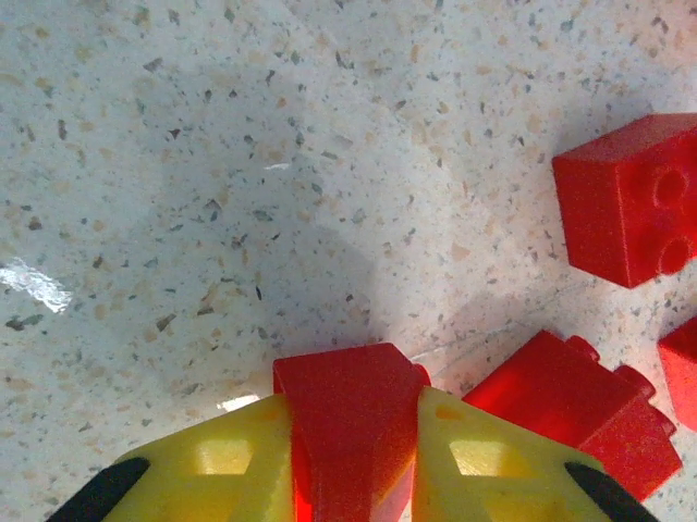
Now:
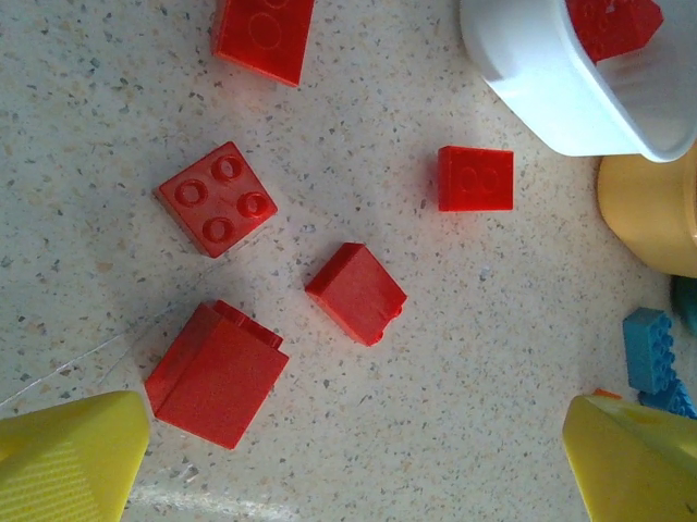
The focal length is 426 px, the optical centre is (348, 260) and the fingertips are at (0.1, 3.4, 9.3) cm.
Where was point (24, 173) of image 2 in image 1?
[420, 94]
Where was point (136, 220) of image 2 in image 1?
[518, 196]
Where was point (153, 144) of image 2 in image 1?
[579, 88]
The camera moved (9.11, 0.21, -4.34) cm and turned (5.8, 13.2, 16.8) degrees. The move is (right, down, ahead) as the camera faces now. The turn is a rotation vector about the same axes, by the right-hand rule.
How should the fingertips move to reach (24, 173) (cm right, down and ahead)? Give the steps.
Same point in image 1: (420, 94)
Lens distortion: small
Corrected for the turn = (420, 94) rotated by (-5.8, -13.2, -16.8) degrees = (279, 142)
Parallax in x = 279 - 24 = 255 px
Pixels from centre = 279 - 348 = -69 px
Depth = (focal length * move right - pixels from centre * move ahead) / parallax = (426 * 9.11 - (-69) * (-4.34)) / 255 = (3880.86 - 299.46) / 255 = 3581.4 / 255 = 14.0 cm
Right of the camera ≈ -10.8 cm
Down from the camera ≈ -2.9 cm
Offset = (right, down, depth) - fingertips = (-10.8, -2.9, 14.0) - (0.1, 3.4, 9.3) = (-10.9, -6.3, 4.7) cm
Would closing now pinch that exact spot? no
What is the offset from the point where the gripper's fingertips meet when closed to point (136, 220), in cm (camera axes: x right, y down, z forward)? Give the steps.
Same point in image 1: (518, 196)
Lens distortion: small
Corrected for the turn = (518, 196) rotated by (-5.8, -13.2, -16.8) degrees = (394, 212)
Parallax in x = 394 - 136 = 258 px
Pixels from centre = 394 - 348 = 46 px
Depth = (focal length * move right - pixels from centre * move ahead) / parallax = (426 * 9.11 - 46 * (-4.34)) / 258 = (3880.86 - (-199.64)) / 258 = 4080.5 / 258 = 15.8 cm
Right of the camera = (x - centre x) * depth / focal length = (136 - 348) * 15.8 / 426 = -7.9 cm
Down from the camera = (y - centre y) * depth / focal length = (220 - 260) * 15.8 / 426 = -1.5 cm
Offset = (right, down, depth) - fingertips = (-7.9, -1.5, 15.8) - (0.1, 3.4, 9.3) = (-8.0, -4.9, 6.5) cm
Would closing now pinch that exact spot? no
